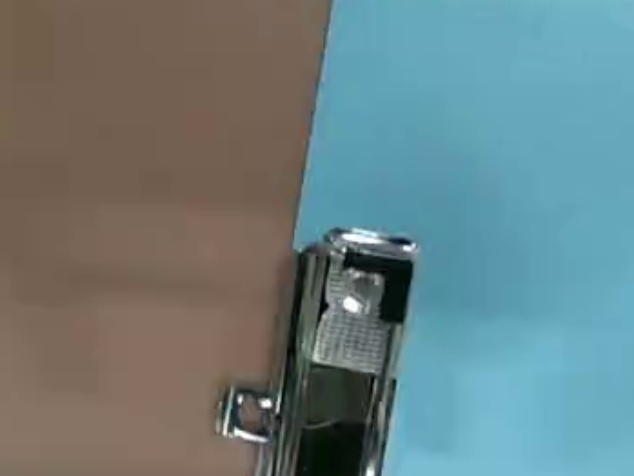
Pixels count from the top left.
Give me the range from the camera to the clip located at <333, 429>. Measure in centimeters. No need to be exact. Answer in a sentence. The range from the camera to the clip located at <333, 429> is 16 centimeters.
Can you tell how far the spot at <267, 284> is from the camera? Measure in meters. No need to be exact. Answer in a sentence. In camera coordinates, the spot at <267, 284> has a depth of 0.17 meters.
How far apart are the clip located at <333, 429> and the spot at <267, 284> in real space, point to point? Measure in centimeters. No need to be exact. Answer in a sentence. The distance from the clip located at <333, 429> to the spot at <267, 284> is 4 centimeters.
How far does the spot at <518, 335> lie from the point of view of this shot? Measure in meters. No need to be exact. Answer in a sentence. The spot at <518, 335> lies at roughly 0.16 meters from the camera.
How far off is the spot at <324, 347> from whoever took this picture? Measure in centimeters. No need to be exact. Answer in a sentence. Measured from the camera, the spot at <324, 347> is 16 centimeters away.
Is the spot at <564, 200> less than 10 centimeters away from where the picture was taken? No.
